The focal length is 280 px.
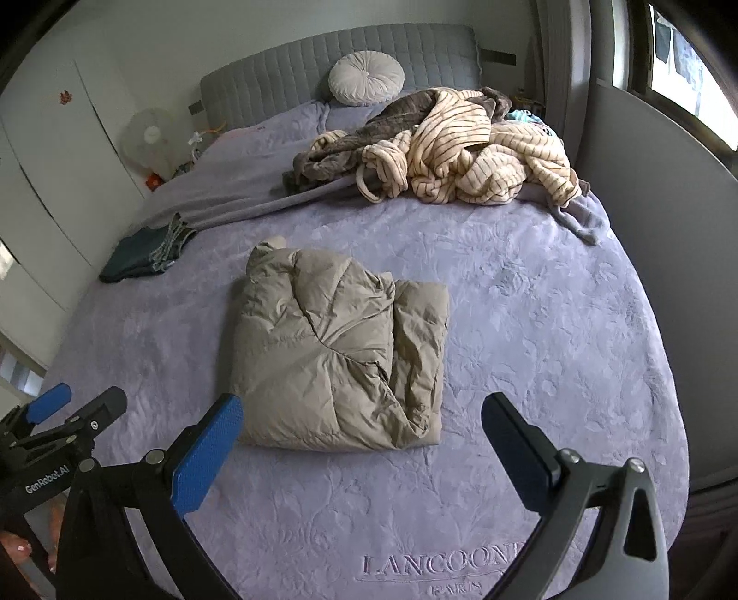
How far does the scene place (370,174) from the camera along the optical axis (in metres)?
0.612

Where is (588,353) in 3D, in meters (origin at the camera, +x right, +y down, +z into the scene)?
(0.355, 0.069, 0.343)

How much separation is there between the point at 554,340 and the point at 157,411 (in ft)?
2.226

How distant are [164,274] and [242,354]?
46.9 cm

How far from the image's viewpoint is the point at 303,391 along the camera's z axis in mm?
303

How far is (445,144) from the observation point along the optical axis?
1.763 ft

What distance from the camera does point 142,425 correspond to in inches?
14.32

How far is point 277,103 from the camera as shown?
1.222 metres

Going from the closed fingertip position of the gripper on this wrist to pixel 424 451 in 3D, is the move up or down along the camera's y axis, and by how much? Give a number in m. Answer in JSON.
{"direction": "down", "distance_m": 0.140}

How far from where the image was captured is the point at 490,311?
42.3 cm

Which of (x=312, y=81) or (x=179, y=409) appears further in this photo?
(x=312, y=81)

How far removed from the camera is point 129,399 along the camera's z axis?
1.288 ft

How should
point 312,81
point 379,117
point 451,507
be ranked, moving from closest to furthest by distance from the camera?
point 451,507, point 379,117, point 312,81

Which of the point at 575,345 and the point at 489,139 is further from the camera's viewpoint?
the point at 489,139

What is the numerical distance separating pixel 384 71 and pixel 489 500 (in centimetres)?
161.6

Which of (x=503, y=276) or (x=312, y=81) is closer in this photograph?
(x=503, y=276)

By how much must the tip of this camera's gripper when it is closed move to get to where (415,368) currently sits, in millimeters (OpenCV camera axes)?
(58, 33, 198)

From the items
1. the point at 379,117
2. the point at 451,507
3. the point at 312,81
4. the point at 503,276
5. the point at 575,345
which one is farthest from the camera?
the point at 312,81

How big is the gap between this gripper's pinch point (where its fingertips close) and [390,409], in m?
0.182

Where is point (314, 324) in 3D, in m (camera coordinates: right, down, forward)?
(-0.064, 0.019, 0.356)

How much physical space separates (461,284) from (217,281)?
490mm

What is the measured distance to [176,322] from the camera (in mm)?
497

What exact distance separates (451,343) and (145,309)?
68.2 cm

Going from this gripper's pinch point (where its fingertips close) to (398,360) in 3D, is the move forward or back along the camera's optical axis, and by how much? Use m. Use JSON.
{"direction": "forward", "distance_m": 0.214}

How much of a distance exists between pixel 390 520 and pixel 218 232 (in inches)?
30.00

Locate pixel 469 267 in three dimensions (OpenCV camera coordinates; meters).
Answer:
(0.189, -0.078, 0.485)

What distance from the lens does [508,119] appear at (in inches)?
22.60
